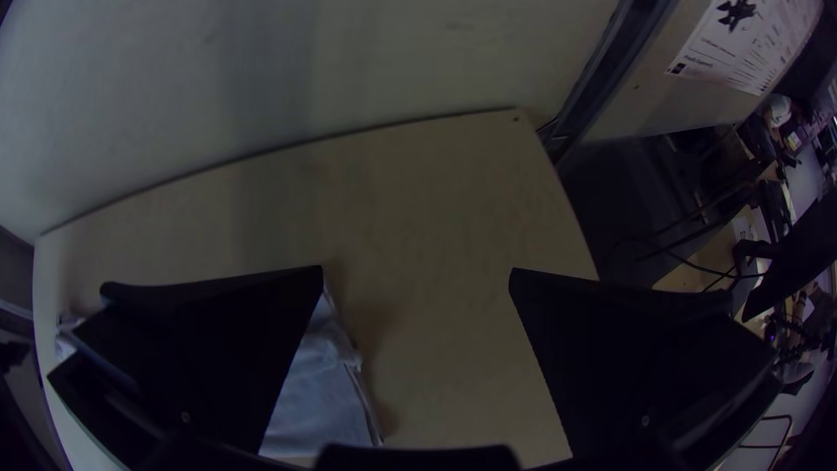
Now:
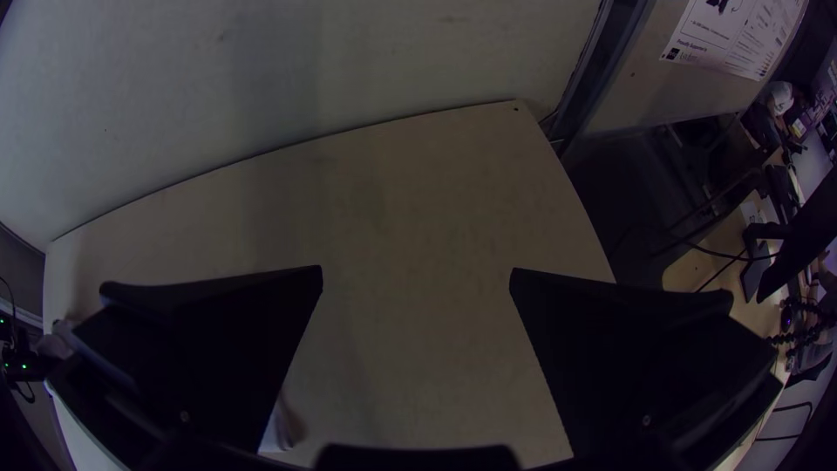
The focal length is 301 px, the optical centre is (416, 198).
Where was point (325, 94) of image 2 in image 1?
[318, 98]
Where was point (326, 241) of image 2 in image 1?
[316, 254]
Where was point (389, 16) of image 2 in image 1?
[389, 19]
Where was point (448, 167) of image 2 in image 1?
[443, 179]
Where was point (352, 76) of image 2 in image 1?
[347, 80]
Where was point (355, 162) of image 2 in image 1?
[347, 171]
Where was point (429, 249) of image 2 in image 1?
[421, 267]
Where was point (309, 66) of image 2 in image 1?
[302, 69]
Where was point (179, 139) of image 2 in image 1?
[165, 139]
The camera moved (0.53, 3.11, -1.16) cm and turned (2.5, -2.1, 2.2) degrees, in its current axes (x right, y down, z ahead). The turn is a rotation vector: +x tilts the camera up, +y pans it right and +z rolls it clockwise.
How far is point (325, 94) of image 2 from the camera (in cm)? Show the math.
Match in image 1: (318, 98)
Lens distortion: too large to triangulate
Estimated depth ≈ 35.6 cm
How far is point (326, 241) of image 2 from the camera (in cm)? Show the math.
Match in image 1: (316, 254)
Lens distortion: small
Corrected for the turn = (316, 254) rotated by (-2.5, 2.1, -2.2) degrees = (330, 271)
Parallax in y = 271 - 241 = 30 px
Pixels from centre = 271 - 198 = 73 px
Depth = (focal length × move down - pixels from centre × move ahead) / parallax = (301 × 3.11 - 73 × (-1.16)) / 30 = (936.11 - (-84.68)) / 30 = 1020.79 / 30 = 34.0 cm
